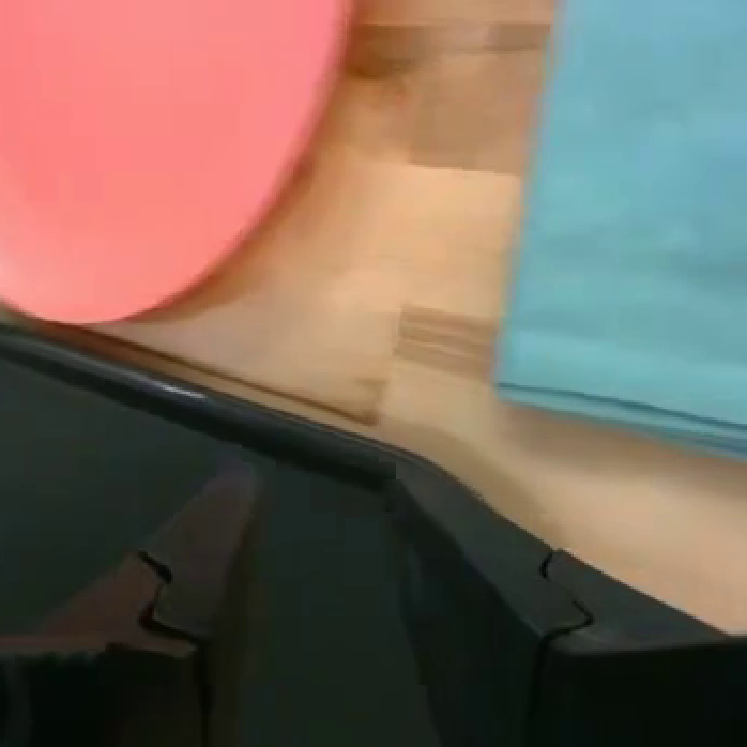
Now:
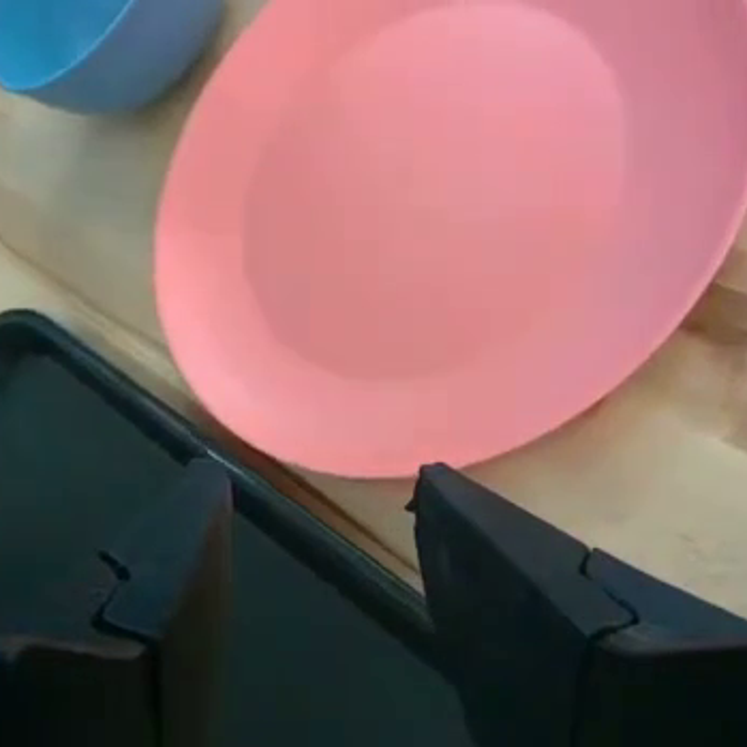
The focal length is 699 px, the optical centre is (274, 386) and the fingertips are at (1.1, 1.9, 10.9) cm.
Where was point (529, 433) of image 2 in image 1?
[253, 216]
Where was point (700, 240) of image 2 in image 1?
out of view
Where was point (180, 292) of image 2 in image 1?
out of view
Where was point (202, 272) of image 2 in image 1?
out of view
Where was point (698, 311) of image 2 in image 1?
[355, 55]
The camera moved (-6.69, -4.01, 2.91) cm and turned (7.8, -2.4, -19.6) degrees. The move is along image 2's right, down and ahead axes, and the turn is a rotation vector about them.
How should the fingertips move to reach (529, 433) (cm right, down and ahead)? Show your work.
Same point in image 1: (253, 216)
Lens distortion: small
Corrected for the turn = (253, 216) rotated by (-7.8, 2.4, 19.6) degrees = (323, 320)
Parallax in x = 323 - 529 = -206 px
Pixels from centre = 323 - 274 = 49 px
Depth = (focal length * move right - pixels from centre * move ahead) / parallax = (699 * (-6.69) - 49 * 2.91) / (-206) = (-4676.31 - 142.59) / (-206) = -4818.9 / (-206) = 23.4 cm
Right of the camera = (x - centre x) * depth / focal length = (529 - 274) * 23.4 / 699 = 8.5 cm
Down from the camera = (y - centre y) * depth / focal length = (433 - 386) * 23.4 / 699 = 1.6 cm
Offset = (right, down, depth) - fingertips = (8.5, 1.6, 23.4) - (1.1, 1.9, 10.9) = (7.4, -0.3, 12.5) cm
Is that point where the fingertips would close? no
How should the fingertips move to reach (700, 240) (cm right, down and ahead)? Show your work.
Same point in image 1: out of view, so can't triangulate
Depth: about 21.7 cm
Right of the camera: about 13.4 cm
Down from the camera: about -4.6 cm
Offset = (right, down, depth) - fingertips = (13.4, -4.6, 21.7) - (1.1, 1.9, 10.9) = (12.3, -6.5, 10.8) cm
Is that point where the fingertips would close? no
